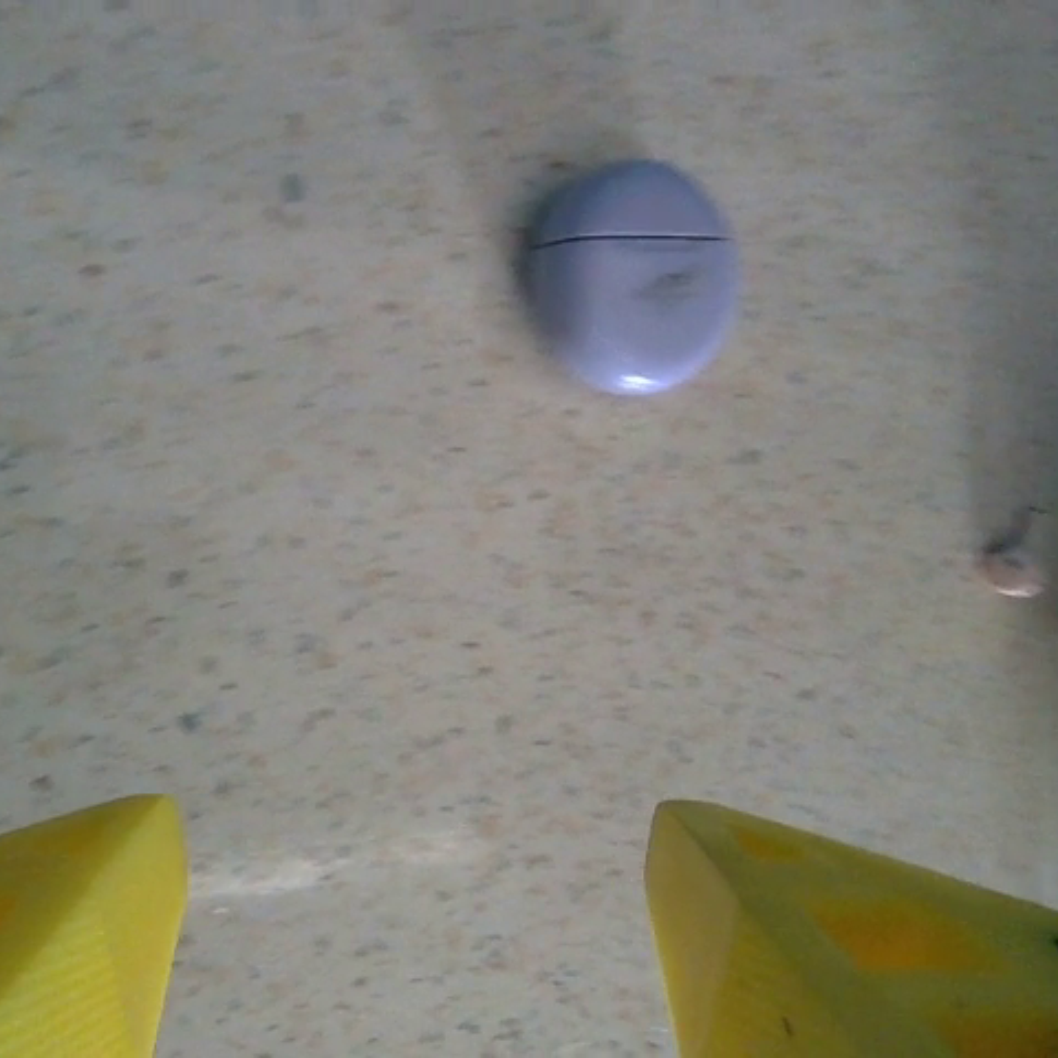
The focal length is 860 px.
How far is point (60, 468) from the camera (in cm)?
15.2
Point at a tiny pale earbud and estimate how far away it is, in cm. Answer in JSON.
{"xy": [1015, 569], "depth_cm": 27.0}
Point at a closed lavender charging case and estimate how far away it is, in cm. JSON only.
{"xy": [633, 276], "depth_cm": 17.7}
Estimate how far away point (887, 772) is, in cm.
26.7
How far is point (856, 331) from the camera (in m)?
0.24
